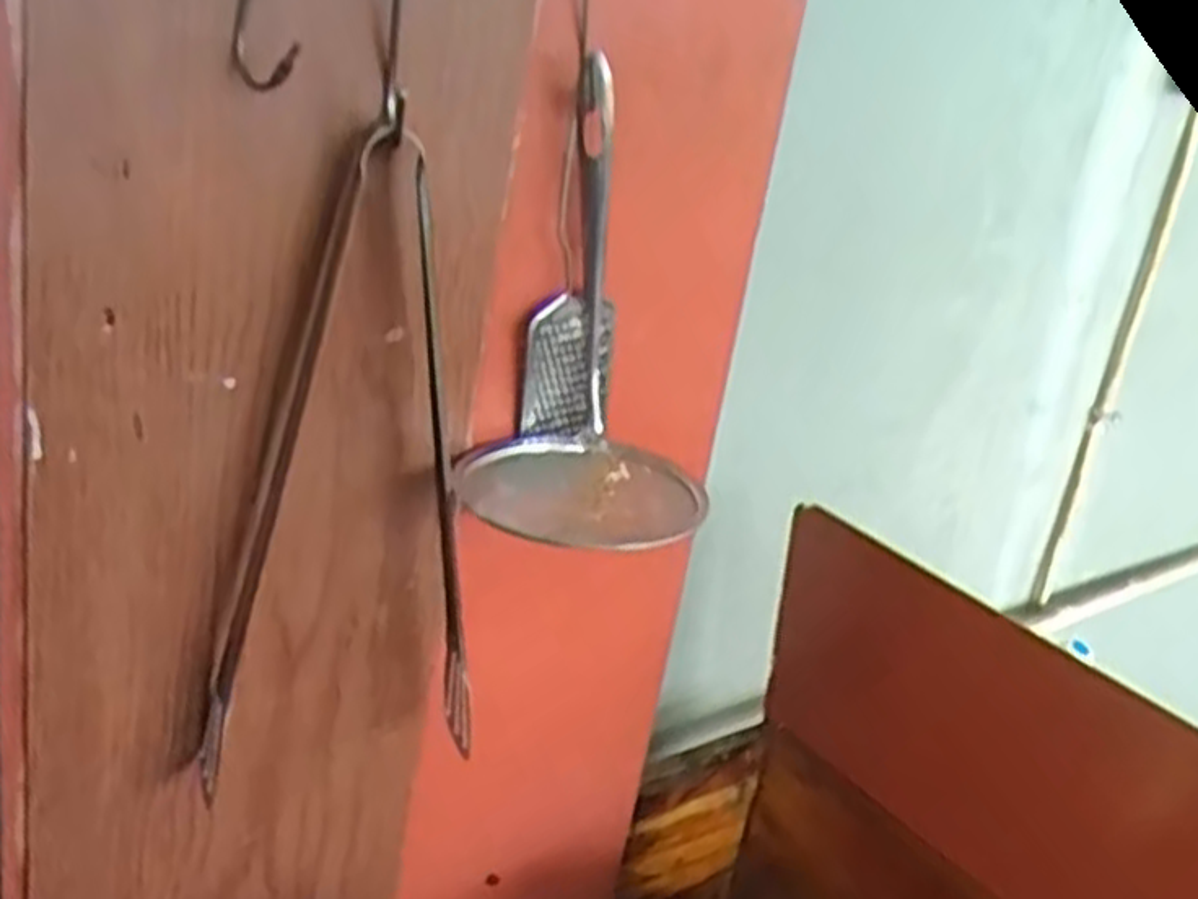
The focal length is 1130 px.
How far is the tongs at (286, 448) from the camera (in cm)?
50.3
